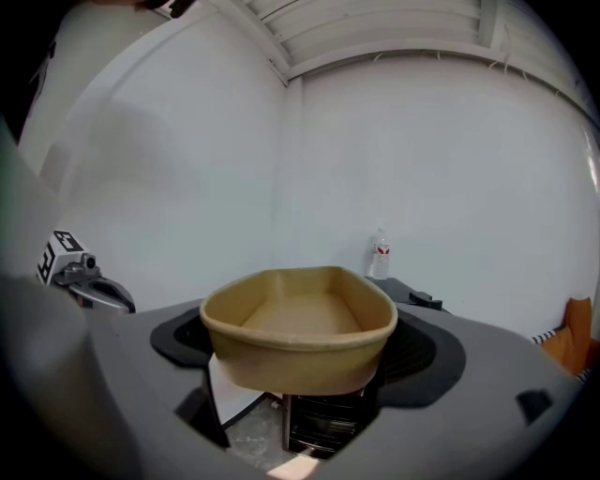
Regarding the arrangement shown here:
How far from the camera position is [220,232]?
56.6cm

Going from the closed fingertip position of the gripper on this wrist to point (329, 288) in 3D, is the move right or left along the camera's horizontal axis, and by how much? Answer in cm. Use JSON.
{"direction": "right", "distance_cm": 4.7}

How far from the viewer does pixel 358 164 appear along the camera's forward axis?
2.264 feet

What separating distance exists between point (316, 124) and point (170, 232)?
103.4 cm

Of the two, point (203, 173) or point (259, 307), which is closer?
point (259, 307)

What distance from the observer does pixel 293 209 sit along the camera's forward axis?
2.692ft

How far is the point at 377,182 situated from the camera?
64.3cm

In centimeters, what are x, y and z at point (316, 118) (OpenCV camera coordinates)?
(11.0, -82.7, 82.4)

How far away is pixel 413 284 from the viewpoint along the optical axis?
532mm

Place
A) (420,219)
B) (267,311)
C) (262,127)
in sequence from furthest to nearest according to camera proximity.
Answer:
(262,127) > (420,219) > (267,311)

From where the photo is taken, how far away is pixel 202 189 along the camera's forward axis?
48.4cm

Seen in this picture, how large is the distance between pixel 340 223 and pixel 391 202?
271 mm

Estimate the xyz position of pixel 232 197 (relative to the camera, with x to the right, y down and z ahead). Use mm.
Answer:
(-320, -182, 611)

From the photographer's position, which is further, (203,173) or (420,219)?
(420,219)

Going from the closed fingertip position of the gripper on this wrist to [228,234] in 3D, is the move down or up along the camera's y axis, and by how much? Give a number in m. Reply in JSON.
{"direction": "up", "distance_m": 0.060}

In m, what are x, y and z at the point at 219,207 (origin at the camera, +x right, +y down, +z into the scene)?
(-0.350, -0.125, 0.560)

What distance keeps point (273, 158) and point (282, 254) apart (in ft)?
2.06

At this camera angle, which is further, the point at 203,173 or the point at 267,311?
the point at 203,173

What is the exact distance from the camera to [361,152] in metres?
0.69

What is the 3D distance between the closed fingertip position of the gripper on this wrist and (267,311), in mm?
53

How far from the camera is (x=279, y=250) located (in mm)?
829

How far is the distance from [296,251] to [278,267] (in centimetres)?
14.8

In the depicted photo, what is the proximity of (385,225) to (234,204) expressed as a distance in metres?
0.72

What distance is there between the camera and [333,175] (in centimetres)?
74.5

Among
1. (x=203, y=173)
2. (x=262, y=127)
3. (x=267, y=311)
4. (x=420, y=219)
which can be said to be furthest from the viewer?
(x=262, y=127)

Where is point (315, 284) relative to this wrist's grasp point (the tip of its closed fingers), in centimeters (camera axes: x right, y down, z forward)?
(2.7, 1.4, 8.4)

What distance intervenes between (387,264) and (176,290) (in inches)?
32.59
